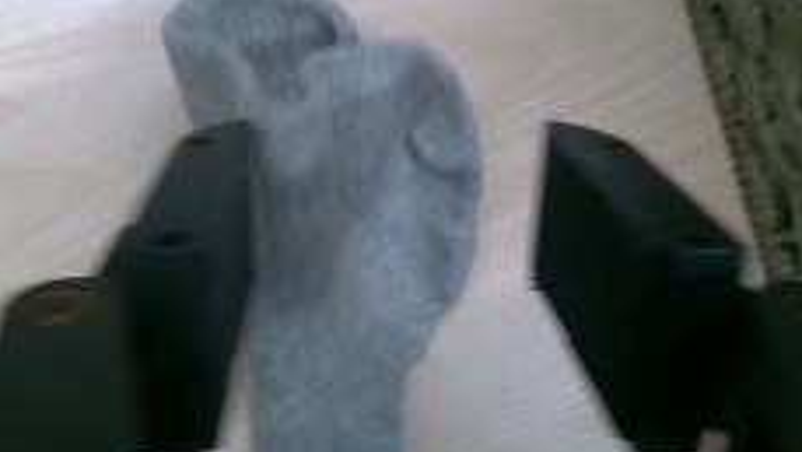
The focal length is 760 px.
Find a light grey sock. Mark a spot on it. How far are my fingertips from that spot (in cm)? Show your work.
Where the fingertips would meet: pixel (414, 199), depth ≈ 11.2 cm
Light grey sock: pixel (246, 26), depth ≈ 16.5 cm
Forward = object depth − fingertip depth = 16.5 − 11.2 = 5.3 cm
Right of the fingertips ≈ -3.2 cm
Down from the fingertips ≈ -3.7 cm
Straight-line distance = √(forward² + right² + down²) = √(5.3² + (-3.2)² + (-3.7)²) = 7.2 cm
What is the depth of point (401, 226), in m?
0.165
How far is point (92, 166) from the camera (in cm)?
16.8
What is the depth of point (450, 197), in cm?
16.8
